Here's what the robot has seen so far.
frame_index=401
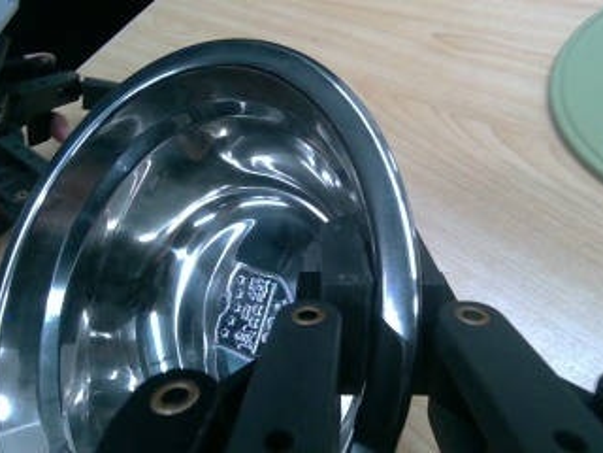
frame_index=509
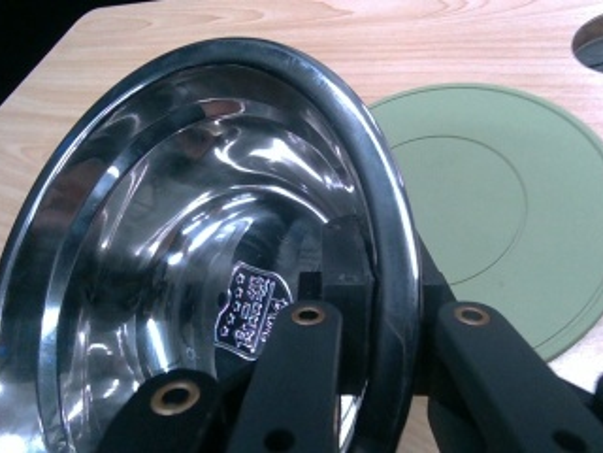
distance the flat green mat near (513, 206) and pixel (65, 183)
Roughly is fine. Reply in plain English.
I'd say 183 mm.
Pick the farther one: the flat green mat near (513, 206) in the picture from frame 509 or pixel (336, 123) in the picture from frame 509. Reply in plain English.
The flat green mat near (513, 206) in the picture from frame 509 is more distant.
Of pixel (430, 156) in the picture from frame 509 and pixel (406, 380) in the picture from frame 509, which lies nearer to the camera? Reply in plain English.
Pixel (406, 380) in the picture from frame 509 is closer.
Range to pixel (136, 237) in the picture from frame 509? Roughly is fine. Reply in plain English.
Pixel (136, 237) in the picture from frame 509 sits about 175 mm away.
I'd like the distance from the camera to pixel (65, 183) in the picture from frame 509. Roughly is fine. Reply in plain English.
Somewhere near 161 mm.
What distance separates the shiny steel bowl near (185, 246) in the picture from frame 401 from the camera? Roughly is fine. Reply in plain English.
Roughly 175 mm from the viewpoint.
